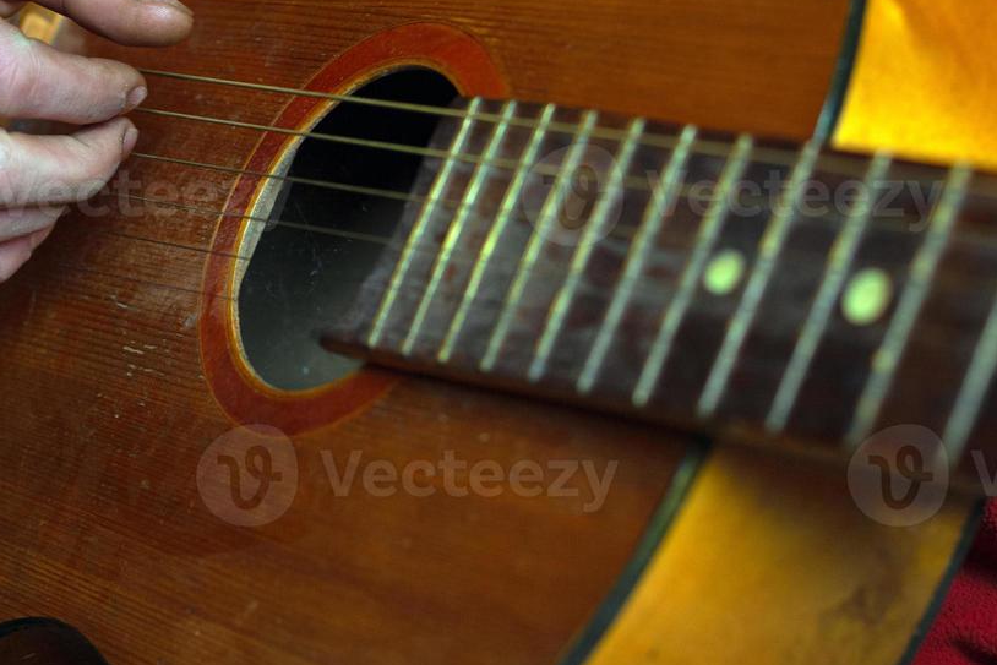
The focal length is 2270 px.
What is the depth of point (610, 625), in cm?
42.3
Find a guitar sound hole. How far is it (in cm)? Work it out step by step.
Pixel: (328, 227)
Edges: (260, 377), (408, 67)
Span in the image = √((408 − 260)² + (377 − 67)²) = 344 px
Actual span ≈ 8.3 cm
Depth = focal length × actual span ÷ span in the image = 2270 × 8.3 ÷ 344 = 54.8 cm
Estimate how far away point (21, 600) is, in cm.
54.5
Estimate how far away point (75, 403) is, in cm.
55.3
